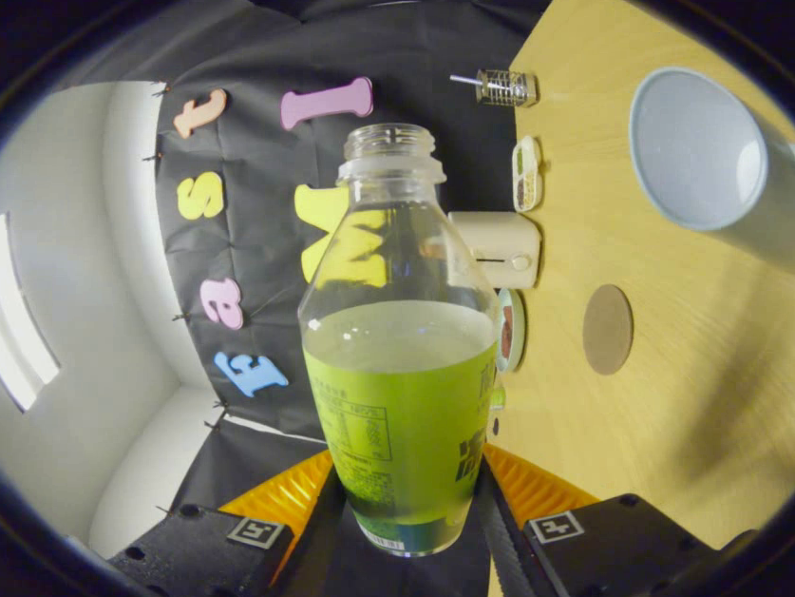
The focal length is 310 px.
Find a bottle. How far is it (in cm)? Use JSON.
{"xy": [399, 305], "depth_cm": 7.6}
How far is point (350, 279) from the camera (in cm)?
7.8
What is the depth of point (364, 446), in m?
0.082
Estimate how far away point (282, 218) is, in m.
0.836
